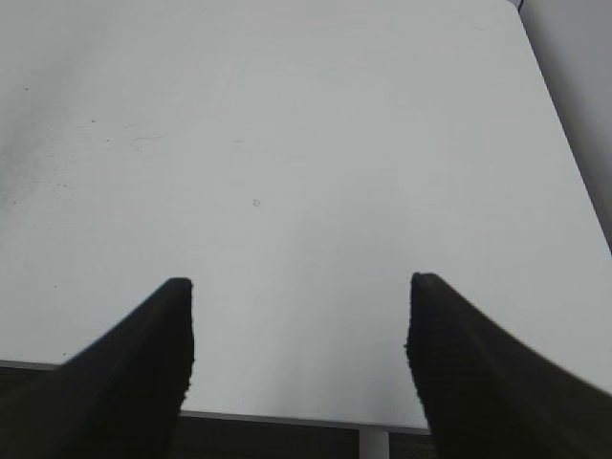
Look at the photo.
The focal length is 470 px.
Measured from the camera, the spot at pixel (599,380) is 341mm away.
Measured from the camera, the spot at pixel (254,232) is 413mm away.
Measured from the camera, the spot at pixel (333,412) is 325mm away.
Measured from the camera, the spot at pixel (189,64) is 555mm away.
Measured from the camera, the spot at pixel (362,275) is 389mm away.
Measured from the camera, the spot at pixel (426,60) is 567mm away.
